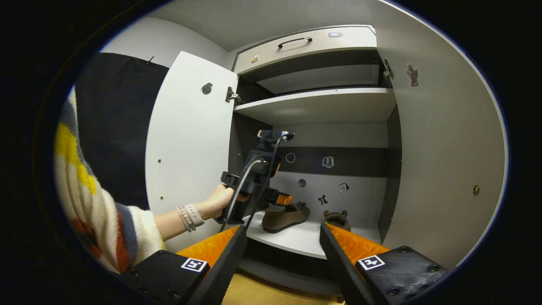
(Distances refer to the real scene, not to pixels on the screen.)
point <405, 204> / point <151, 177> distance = 50.6 cm
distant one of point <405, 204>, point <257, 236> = Point <257, 236>
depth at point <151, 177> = 26.4 cm
